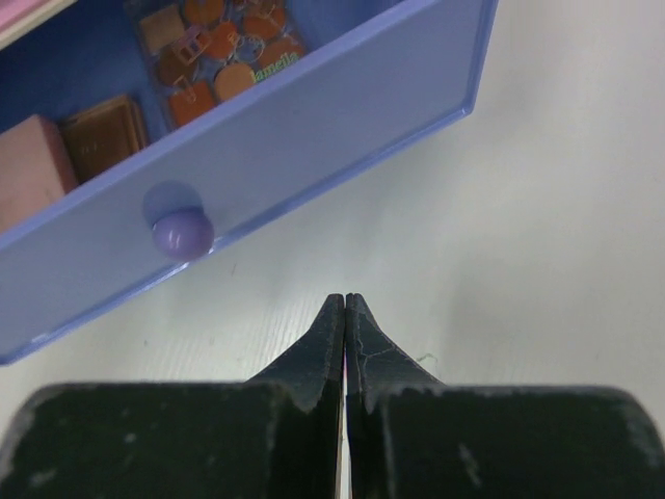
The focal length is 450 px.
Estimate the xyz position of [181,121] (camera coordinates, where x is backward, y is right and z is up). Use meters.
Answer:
(-0.188, -0.062, 0.053)

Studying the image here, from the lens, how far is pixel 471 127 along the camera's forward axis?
25.5cm

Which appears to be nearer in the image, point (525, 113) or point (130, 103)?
point (130, 103)

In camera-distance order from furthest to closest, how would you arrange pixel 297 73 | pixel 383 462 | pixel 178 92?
pixel 178 92, pixel 297 73, pixel 383 462

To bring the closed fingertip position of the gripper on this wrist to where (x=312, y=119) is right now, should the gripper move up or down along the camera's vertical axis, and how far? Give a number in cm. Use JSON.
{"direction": "up", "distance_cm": 5.4}

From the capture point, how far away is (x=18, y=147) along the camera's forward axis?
0.605 ft

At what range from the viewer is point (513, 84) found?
0.25m

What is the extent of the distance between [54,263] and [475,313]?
19.1cm

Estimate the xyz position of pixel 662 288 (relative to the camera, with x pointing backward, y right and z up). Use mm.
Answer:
(-219, 167, -20)

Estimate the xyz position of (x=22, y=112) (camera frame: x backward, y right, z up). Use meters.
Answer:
(-0.210, -0.142, 0.063)

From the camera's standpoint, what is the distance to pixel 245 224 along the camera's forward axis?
0.18 meters

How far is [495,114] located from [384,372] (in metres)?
0.21

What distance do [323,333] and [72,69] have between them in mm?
185

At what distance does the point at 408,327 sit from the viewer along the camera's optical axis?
0.24 meters

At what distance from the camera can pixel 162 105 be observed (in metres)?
0.19

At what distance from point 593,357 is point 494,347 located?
49mm

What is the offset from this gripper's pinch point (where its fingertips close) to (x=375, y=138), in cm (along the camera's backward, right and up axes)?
(-1.0, 1.1, 5.7)

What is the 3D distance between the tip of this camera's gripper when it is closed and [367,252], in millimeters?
109

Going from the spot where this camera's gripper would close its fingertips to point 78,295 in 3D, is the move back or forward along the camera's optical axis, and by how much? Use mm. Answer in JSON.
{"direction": "forward", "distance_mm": 21}

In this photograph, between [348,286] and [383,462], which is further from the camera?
[348,286]

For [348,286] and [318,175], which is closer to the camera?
[318,175]

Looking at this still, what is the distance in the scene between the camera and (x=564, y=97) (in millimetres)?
246

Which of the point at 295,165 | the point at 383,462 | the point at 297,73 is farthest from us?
the point at 295,165

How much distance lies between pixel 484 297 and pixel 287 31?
0.16 meters

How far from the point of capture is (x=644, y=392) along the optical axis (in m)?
0.21

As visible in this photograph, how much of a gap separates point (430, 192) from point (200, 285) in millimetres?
148

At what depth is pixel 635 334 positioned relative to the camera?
21.8 centimetres
